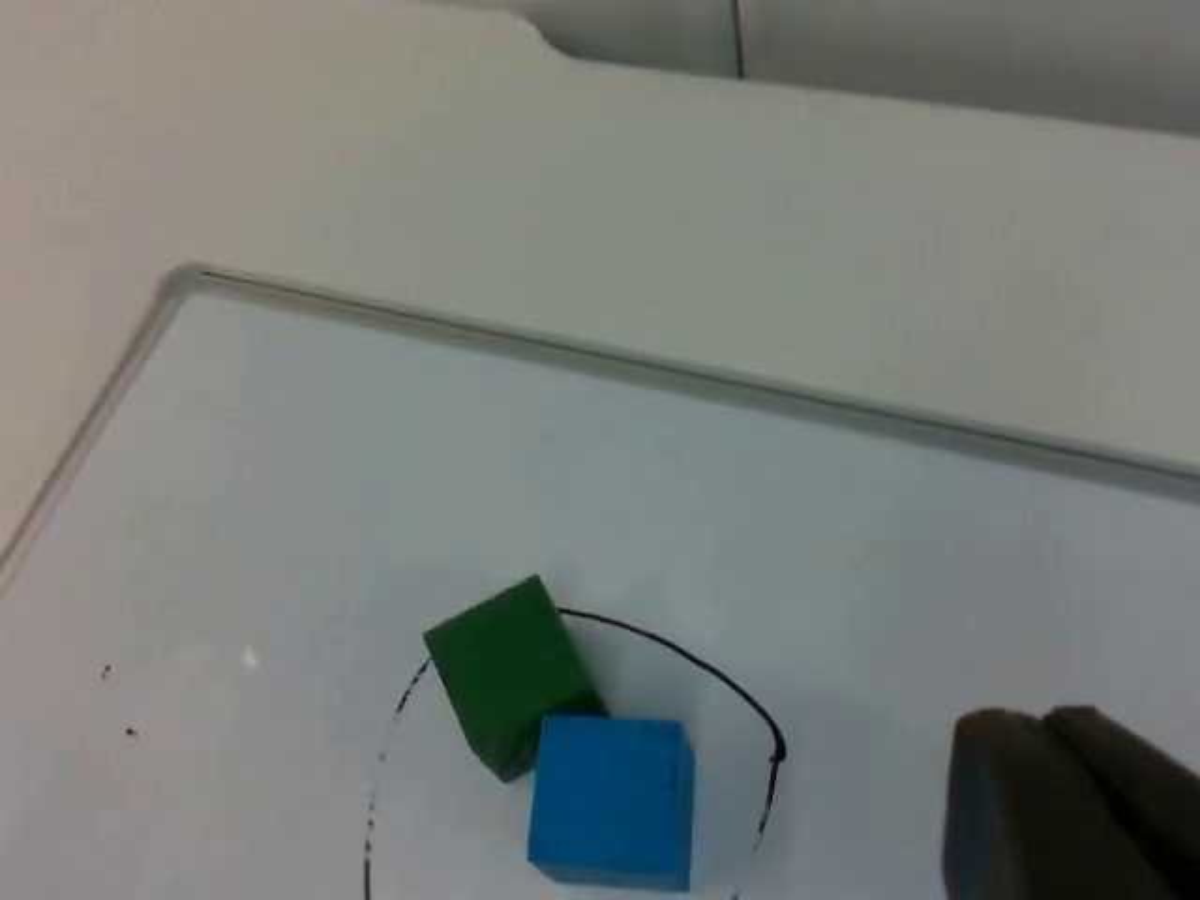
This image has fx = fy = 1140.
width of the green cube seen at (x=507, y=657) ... 48 millimetres.
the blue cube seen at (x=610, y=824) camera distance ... 383 millimetres.
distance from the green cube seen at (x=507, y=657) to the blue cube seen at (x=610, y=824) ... 71 millimetres.
